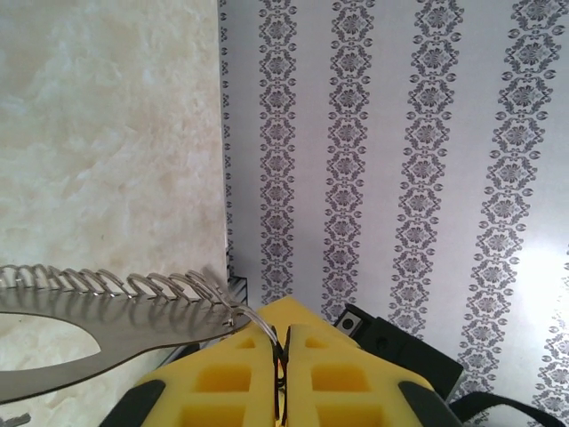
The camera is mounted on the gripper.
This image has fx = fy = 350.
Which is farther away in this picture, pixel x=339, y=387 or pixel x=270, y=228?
pixel x=270, y=228

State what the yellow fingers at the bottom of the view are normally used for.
They are used for grasping and holding objects.

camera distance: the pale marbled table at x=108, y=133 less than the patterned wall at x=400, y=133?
yes

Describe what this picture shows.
A yellow gripper holds the end of a wire coil running along a flat metal piece, with a pale marbled surface on the left and a light grey surface with dark ornate stripes on the right.

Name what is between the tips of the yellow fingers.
The end of a metal wire coil.

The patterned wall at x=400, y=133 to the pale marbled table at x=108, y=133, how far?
about 46.0 cm

